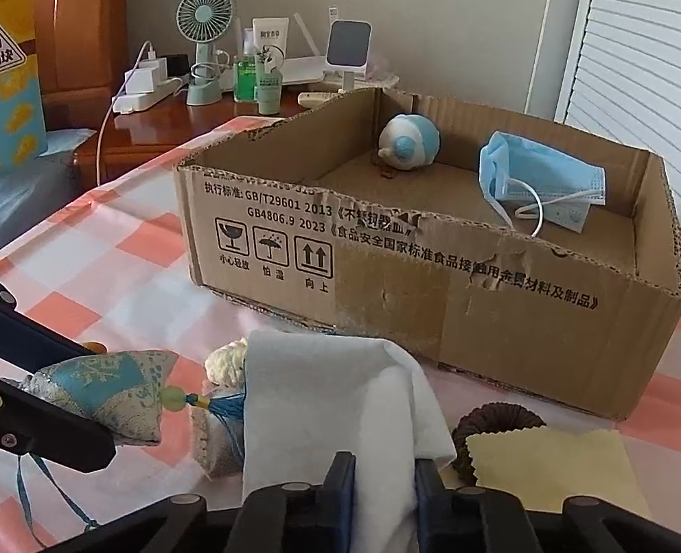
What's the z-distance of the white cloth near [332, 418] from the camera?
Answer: Close to 0.160 m.
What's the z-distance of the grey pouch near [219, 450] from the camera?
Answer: Close to 0.186 m.
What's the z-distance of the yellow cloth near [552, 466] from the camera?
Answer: Close to 0.173 m.
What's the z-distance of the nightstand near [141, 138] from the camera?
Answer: Close to 0.702 m.
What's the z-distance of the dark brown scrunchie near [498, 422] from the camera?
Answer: Close to 0.198 m.
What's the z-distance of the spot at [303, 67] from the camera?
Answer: Close to 0.888 m.
